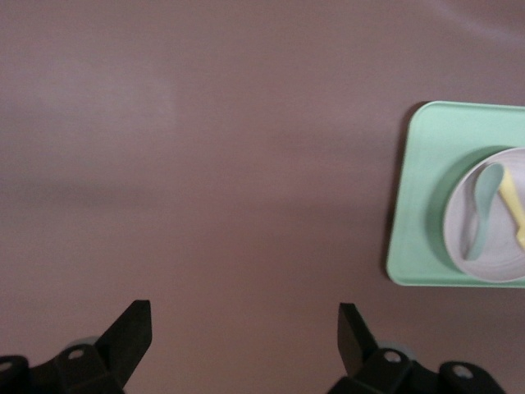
Current distance from fingertips to the tray at (422, 197)? about 37 cm
